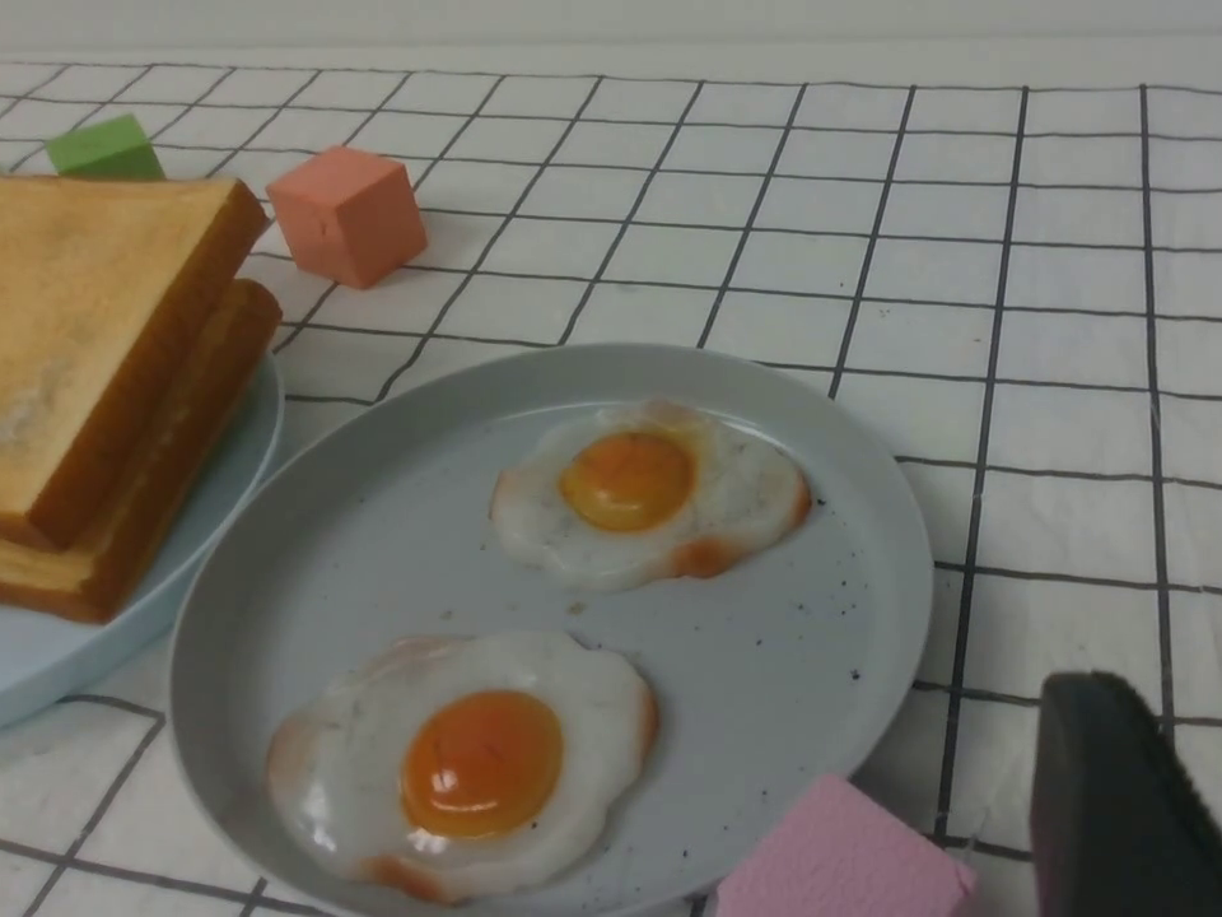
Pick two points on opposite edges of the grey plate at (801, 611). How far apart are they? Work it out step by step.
Actual span ≈ 18.1 cm
Edge pixels: (176, 630), (927, 630)
Span in pixels = 927 - 176 = 751 px
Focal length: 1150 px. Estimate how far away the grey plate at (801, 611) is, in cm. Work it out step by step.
Distance from the camera = focal length · actual span / span in pixels = 1150 · 18.1 / 751 = 27.7 cm
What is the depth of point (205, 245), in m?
0.327
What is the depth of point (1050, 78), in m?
0.502
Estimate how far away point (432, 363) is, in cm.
38.7
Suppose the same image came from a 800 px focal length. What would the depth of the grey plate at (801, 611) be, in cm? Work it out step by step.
Distance from the camera = focal length · actual span / span in pixels = 800 · 18.1 / 751 = 19.3 cm
